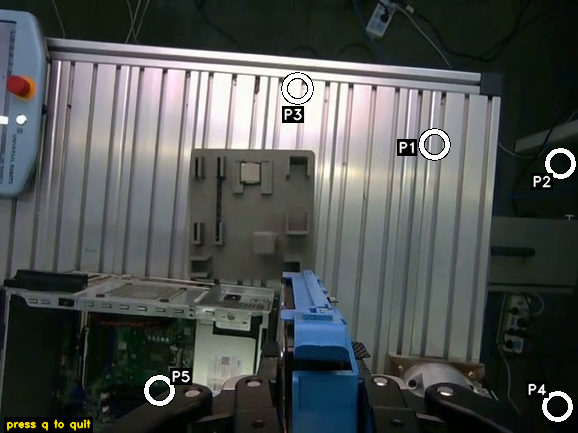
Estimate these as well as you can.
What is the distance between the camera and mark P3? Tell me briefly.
Its depth is about 61.0 centimeters.
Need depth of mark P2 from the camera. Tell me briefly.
143.9 centimeters or so.
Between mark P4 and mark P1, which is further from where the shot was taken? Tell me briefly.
It would be mark P4.
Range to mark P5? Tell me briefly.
About 58.6 centimeters from the camera.
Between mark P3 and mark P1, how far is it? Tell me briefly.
approx 25.3 centimeters
